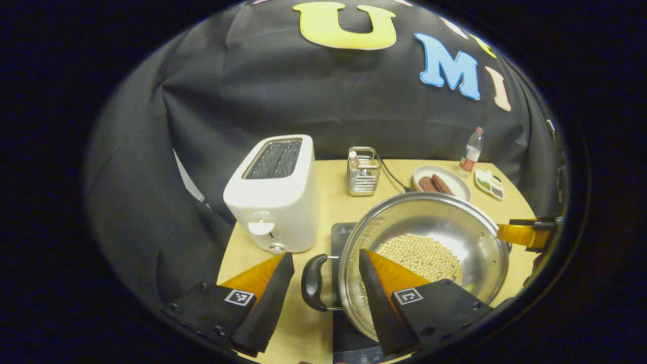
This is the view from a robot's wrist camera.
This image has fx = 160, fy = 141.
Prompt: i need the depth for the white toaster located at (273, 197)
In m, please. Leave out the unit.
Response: 0.201

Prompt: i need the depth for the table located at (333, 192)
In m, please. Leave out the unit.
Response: 0.440

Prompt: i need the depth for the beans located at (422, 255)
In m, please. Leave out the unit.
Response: 0.202

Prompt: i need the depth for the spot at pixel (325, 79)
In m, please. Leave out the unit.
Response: 0.371

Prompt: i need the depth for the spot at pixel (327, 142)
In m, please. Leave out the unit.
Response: 0.521

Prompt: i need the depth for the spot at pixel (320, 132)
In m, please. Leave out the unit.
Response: 0.493

